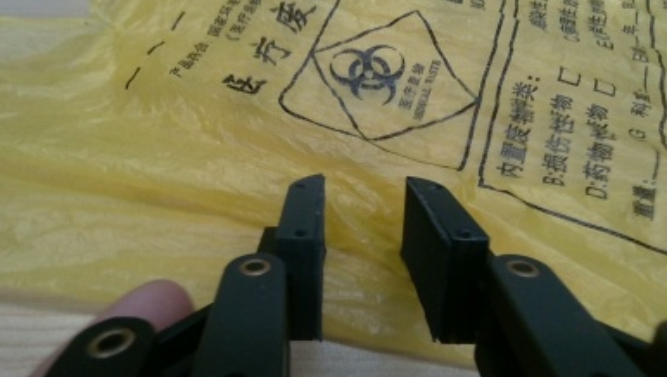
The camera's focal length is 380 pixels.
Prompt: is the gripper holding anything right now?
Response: no, its jaws are open with nothing gripped between them.

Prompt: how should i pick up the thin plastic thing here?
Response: pinch a fold of it gently and lift slowly so the thin plastic doesn't tear.

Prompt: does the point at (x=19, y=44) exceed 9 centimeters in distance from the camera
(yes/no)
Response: yes

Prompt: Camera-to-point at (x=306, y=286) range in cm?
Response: 7.4

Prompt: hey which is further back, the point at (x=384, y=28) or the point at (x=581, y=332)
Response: point at (x=384, y=28)

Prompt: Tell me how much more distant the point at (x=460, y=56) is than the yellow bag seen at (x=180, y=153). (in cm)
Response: 2.5

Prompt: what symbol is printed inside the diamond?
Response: it's a biohazard symbol printed in a dark colour.

